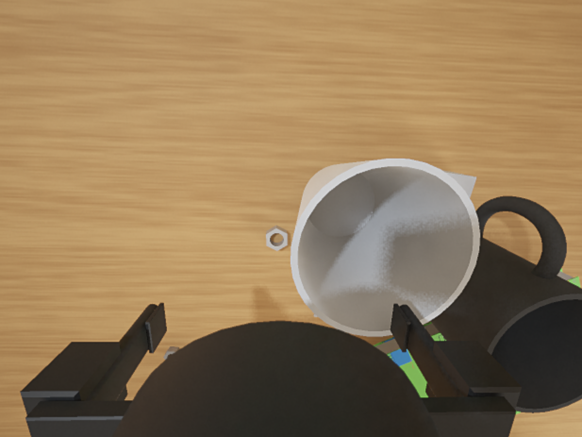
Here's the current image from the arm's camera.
Query: How much extra depth does the surface at (464,126) have over the mug located at (549,335) (millimeters)? Answer in JSON.
Result: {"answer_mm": 34}
Query: I'd like the distance from the camera to the cup located at (382,243). (Unit: millimeters) Answer in JSON.
Result: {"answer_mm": 205}
Query: Work out how far the mug located at (549,335) is from the nut located at (276,244). (Unit: millimeters) Answer in JSON.
Result: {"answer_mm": 192}
Query: The nut located at (276,244) is how far from the camera (millimeters)? Answer in JSON.
Result: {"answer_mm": 237}
